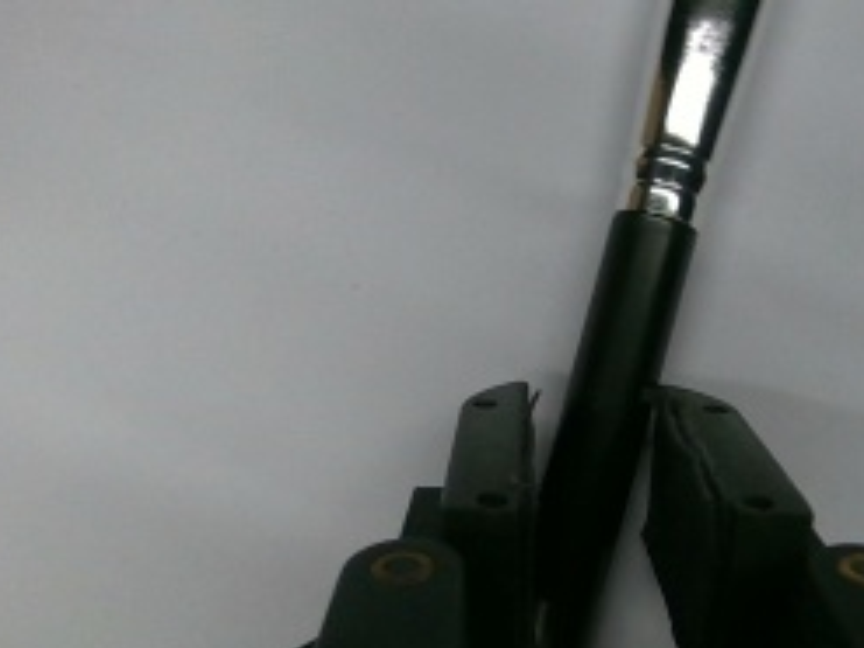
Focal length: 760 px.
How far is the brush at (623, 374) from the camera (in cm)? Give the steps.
Actual span: about 1.0 cm
Opposite edges: (574, 362), (655, 383)
Span in the image = sqrt((655 - 574)^2 + (383 - 362)^2) = 84 px
Distance from the camera = focal length * actual span / span in the image = 760 * 1.0 / 84 = 9.0 cm
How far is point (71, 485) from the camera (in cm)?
11.4
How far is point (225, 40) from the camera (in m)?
0.114
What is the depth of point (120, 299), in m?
0.114
